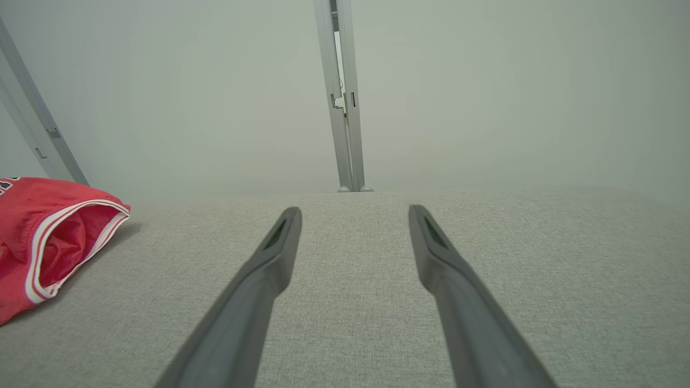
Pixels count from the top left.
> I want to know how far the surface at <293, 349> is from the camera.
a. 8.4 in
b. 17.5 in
a
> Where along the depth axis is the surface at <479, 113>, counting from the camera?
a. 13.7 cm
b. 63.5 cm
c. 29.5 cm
b
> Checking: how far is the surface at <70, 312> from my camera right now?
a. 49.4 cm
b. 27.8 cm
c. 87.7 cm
b
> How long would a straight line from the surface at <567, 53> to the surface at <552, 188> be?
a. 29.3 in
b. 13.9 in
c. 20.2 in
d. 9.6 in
b
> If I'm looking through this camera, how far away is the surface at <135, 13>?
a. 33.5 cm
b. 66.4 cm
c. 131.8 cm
b
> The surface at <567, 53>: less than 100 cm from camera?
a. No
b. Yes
b
